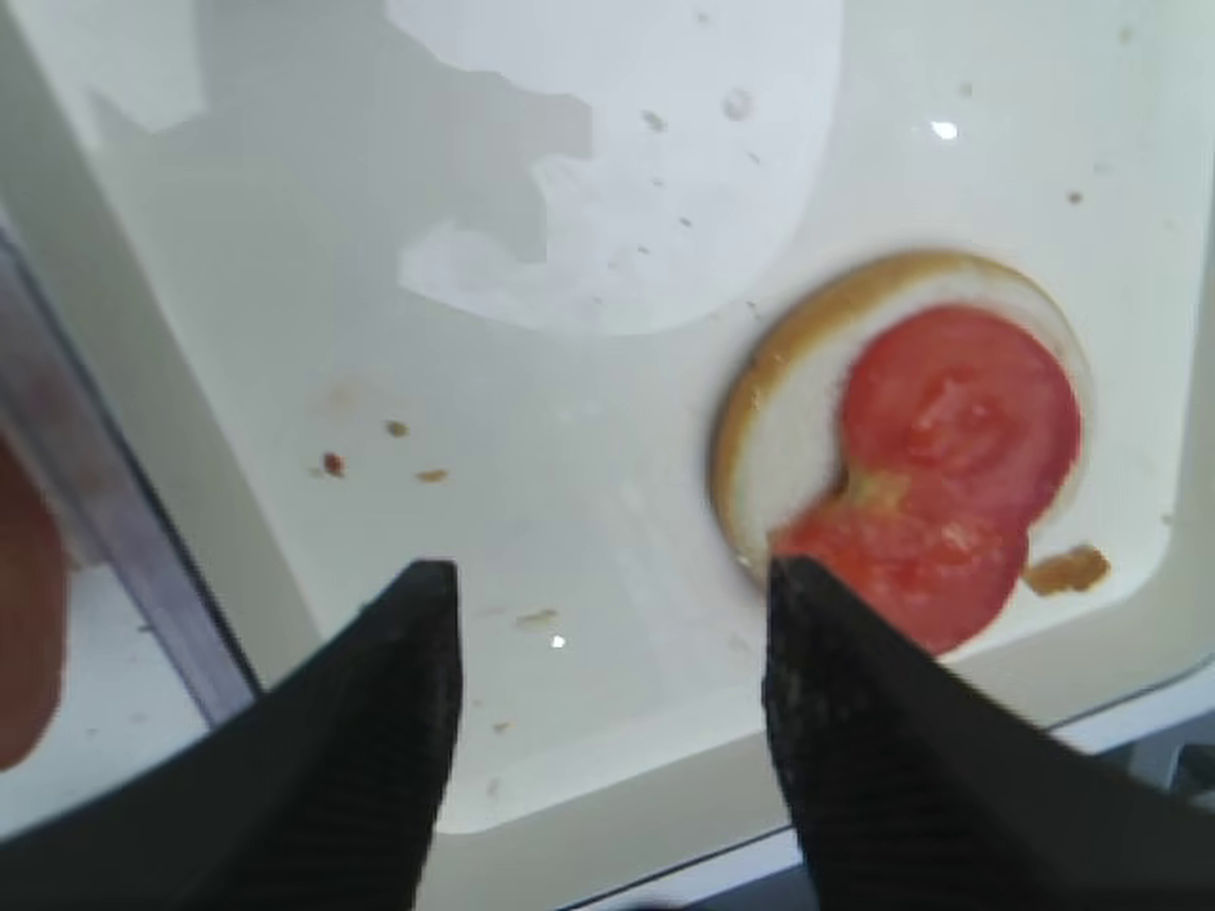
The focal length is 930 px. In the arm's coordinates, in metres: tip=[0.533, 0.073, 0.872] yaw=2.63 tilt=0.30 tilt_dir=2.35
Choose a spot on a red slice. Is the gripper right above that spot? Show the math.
Red slice: at (959, 407)
Going straight down, the gripper lands at: (494, 371)
Gap right in the picture ≈ 0.096 m
Gap up in the picture ≈ -0.010 m
Picture right, in the arm's axes = (cos(yaw), sin(yaw)) = (cos(2.63), sin(2.63)) = (-0.872, 0.490)
Picture up, in the arm's axes = (-sin(yaw), cos(yaw)) = (-0.490, -0.872)
Move = gap right × picture right + gap up × picture up = 0.096 × (-0.872, 0.490) + (-0.010) × (-0.490, -0.872) = (-0.079, 0.056) m
Target = tip + move = (0.533, 0.073) + (-0.079, 0.056) = (0.454, 0.129) m
Distance to move = √((-0.079)² + 0.056²) = 0.097 m
Lined up (within 0.02 m)? 0.097 ≥ 0.02, so no
